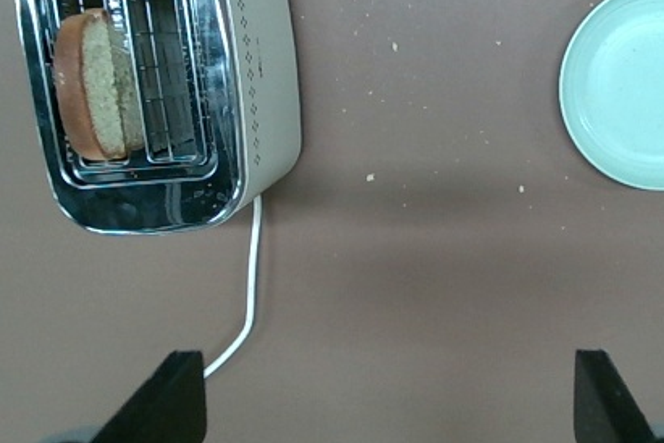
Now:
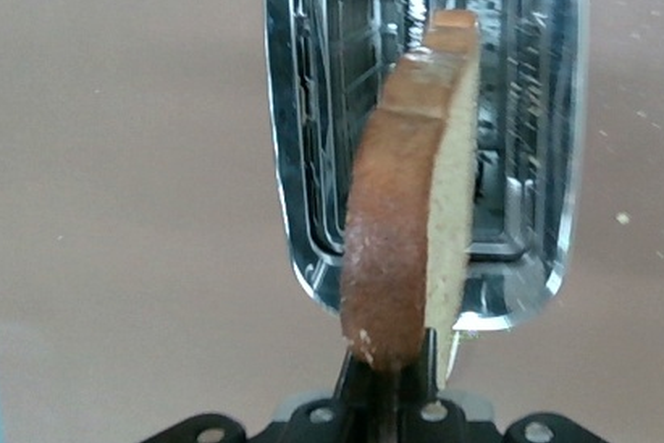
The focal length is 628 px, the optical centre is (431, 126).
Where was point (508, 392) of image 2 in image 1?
[306, 338]
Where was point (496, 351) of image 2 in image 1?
[291, 302]
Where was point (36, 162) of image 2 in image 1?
out of view
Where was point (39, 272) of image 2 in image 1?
out of view
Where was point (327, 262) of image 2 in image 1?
[75, 188]
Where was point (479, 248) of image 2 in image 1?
[180, 167]
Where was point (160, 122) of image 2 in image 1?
[7, 135]
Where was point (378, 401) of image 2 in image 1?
on the gripper
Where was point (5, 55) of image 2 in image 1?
out of view
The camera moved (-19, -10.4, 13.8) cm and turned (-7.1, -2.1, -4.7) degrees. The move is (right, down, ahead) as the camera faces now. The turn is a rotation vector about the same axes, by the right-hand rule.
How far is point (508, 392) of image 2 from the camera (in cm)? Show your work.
Match in image 1: (306, 338)
Lens distortion: small
Corrected for the turn = (306, 338) rotated by (7.1, 2.1, 4.7) degrees = (320, 244)
Parallax in x = 320 − 508 = -188 px
Pixels from centre = 320 − 431 = -111 px
Depth = (focal length × move right − pixels from centre × move ahead) ÷ parallax = (628 × (-19) − (-111) × 13.8) ÷ (-188) = (-11932 − (-1531.8)) ÷ (-188) = -10400.2 ÷ (-188) = 55.3 cm
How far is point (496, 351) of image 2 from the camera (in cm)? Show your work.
Match in image 1: (291, 302)
Lens distortion: small
Corrected for the turn = (291, 302) rotated by (7.1, 2.1, 4.7) degrees = (308, 209)
Parallax in x = 308 − 496 = -188 px
Pixels from centre = 308 − 431 = -123 px
Depth = (focal length × move right − pixels from centre × move ahead) ÷ parallax = (628 × (-19) − (-123) × 13.8) ÷ (-188) = (-11932 − (-1697.4)) ÷ (-188) = -10234.6 ÷ (-188) = 54.4 cm
